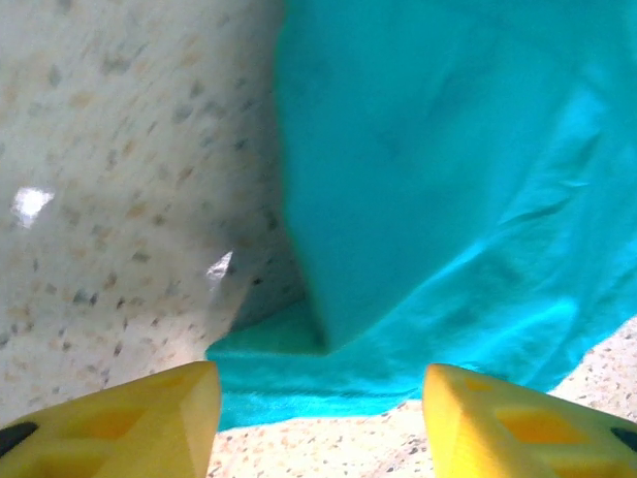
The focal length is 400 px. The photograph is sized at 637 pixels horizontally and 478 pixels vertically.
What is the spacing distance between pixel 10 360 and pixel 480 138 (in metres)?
0.13

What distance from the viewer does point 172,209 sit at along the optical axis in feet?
0.32

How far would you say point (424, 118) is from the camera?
98mm

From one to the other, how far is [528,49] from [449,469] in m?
0.10

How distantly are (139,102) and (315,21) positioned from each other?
4.2 centimetres

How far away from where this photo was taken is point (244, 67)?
89 millimetres

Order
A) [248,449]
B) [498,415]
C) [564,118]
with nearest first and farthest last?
[498,415]
[564,118]
[248,449]

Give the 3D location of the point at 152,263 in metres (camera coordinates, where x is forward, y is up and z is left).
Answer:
(0.101, -0.006, 0.042)

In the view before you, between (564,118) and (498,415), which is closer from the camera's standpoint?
(498,415)

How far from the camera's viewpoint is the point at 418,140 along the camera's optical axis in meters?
0.10

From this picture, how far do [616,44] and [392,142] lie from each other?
0.232ft

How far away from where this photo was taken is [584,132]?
0.372 ft

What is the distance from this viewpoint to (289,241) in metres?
0.11

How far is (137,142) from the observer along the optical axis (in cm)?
8.9

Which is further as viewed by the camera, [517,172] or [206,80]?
[517,172]

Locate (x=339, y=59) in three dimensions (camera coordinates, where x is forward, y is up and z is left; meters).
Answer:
(0.089, 0.040, -0.005)

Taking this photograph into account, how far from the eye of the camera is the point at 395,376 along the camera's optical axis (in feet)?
0.40

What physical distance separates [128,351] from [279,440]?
64 mm

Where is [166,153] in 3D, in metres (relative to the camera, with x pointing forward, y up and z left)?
(0.091, 0.020, 0.035)

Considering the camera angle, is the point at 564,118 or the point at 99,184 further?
the point at 564,118

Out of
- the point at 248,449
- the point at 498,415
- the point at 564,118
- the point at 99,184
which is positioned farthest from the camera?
the point at 248,449

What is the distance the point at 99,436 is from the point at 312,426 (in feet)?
0.29

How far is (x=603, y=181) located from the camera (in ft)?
0.40
